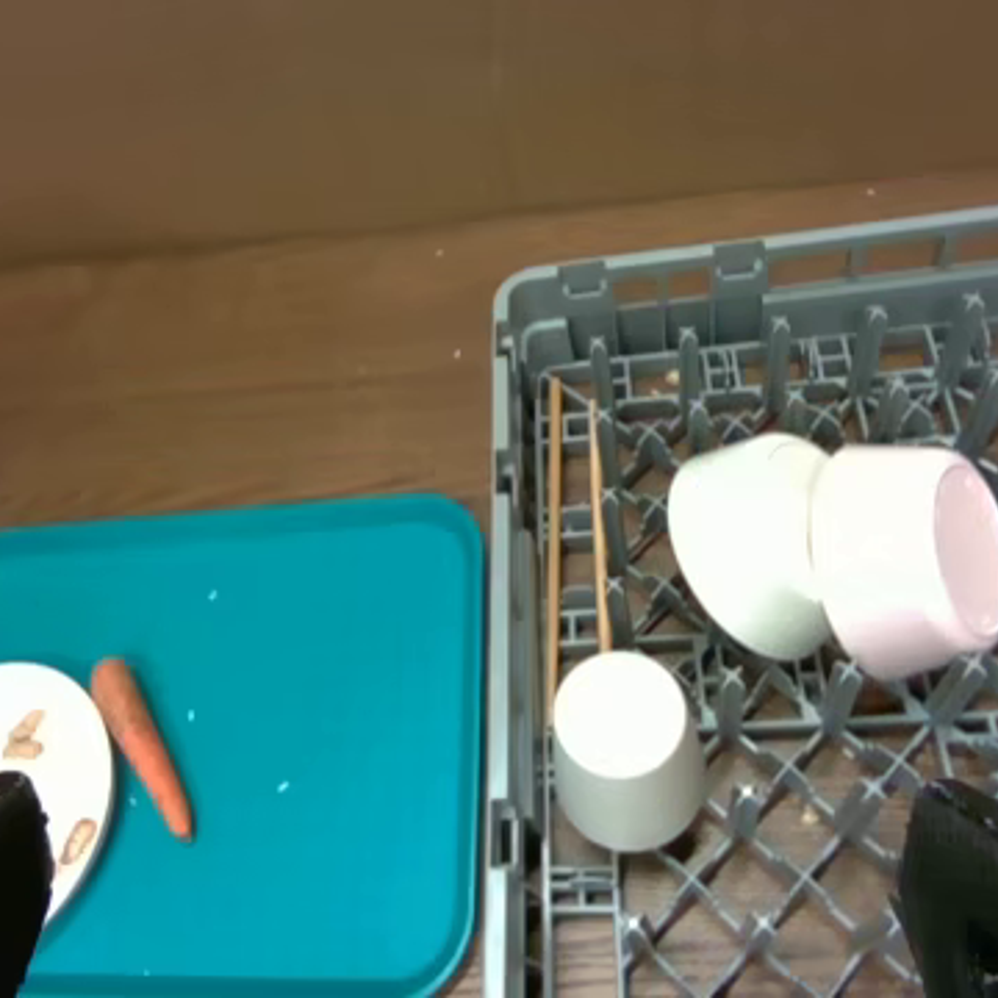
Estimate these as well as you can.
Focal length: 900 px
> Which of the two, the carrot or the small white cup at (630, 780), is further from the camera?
The carrot
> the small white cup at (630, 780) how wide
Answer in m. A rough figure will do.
0.06 m
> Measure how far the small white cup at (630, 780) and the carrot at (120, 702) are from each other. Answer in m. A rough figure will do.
0.34 m
